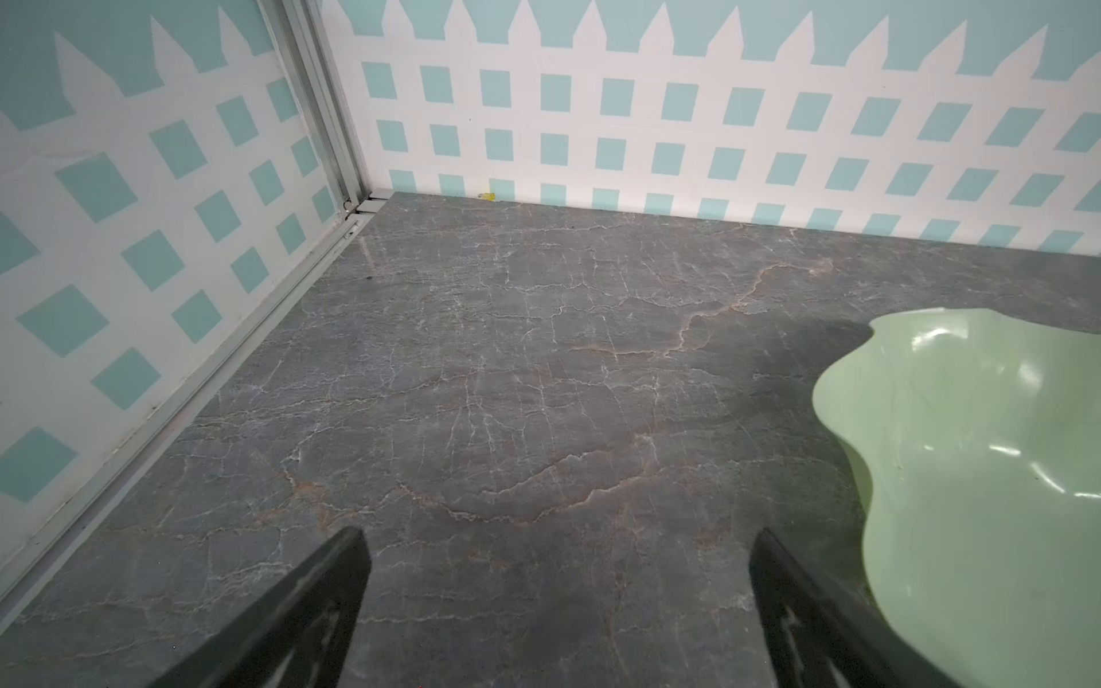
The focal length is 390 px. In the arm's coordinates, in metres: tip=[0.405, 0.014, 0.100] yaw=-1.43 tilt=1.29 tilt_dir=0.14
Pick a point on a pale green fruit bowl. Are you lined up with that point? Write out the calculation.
Pale green fruit bowl: at (961, 407)
Where the gripper would land if lowered vertically: (546, 644)
Gap right in the picture ≈ 0.221 m
Gap up in the picture ≈ 0.091 m
Picture right, in the arm's axes = (cos(yaw), sin(yaw)) = (cos(-1.43), sin(-1.43)) = (0.140, -0.990)
Picture up, in the arm's axes = (-sin(yaw), cos(yaw)) = (0.990, 0.140)
Move = gap right * picture right + gap up * picture up = 0.221 * (0.140, -0.990) + 0.091 * (0.990, 0.140) = (0.121, -0.206) m
New position = tip + move = (0.405, 0.014) + (0.121, -0.206) = (0.526, -0.192) m
Distance to move = sqrt(0.121^2 + (-0.206)^2) = 0.239 m
Lined up (within 0.02 m)? 0.239 >= 0.02, so no
